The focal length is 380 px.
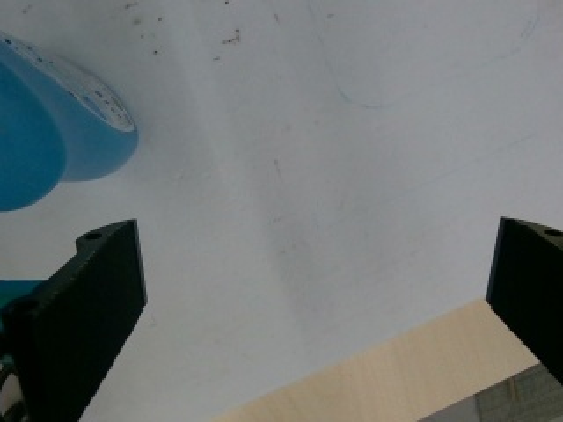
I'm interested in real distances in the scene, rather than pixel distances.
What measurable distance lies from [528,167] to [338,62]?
0.634ft

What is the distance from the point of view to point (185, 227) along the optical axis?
0.291 meters

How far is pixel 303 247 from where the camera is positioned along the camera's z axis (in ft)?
1.021

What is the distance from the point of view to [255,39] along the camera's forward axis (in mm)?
272

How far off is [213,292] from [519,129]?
0.290 meters

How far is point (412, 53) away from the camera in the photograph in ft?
0.967

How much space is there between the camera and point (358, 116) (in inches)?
11.71

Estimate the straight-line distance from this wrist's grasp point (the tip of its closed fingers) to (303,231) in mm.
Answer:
196

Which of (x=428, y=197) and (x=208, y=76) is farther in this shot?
(x=428, y=197)

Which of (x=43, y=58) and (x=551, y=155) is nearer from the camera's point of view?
(x=43, y=58)

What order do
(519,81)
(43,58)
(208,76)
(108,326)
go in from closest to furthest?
(108,326)
(43,58)
(208,76)
(519,81)

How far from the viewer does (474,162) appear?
324mm

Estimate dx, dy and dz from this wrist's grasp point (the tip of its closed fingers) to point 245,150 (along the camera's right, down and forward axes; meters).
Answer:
(-0.034, -0.052, 0.174)

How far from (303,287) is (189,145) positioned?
0.147 meters

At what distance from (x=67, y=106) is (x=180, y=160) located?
5.08 inches

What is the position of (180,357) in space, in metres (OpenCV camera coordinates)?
(-0.083, 0.121, 0.312)

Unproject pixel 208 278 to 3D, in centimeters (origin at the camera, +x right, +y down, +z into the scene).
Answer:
(-5.8, 5.4, 30.2)

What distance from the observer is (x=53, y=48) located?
250mm

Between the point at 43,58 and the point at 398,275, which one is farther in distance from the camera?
the point at 398,275

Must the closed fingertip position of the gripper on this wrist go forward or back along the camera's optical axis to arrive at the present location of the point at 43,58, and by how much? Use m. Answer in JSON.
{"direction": "forward", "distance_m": 0.072}

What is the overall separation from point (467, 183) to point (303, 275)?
0.522 feet

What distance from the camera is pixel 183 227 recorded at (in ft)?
0.953

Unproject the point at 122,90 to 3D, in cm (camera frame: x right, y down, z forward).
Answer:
(-11.1, -8.4, 26.3)

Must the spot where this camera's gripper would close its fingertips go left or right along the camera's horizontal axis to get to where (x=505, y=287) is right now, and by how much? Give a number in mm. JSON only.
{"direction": "right", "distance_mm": 49}

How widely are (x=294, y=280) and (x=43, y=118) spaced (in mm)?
230

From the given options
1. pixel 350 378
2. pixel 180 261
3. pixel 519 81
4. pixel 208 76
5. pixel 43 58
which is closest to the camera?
pixel 43 58

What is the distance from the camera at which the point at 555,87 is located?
32.3cm
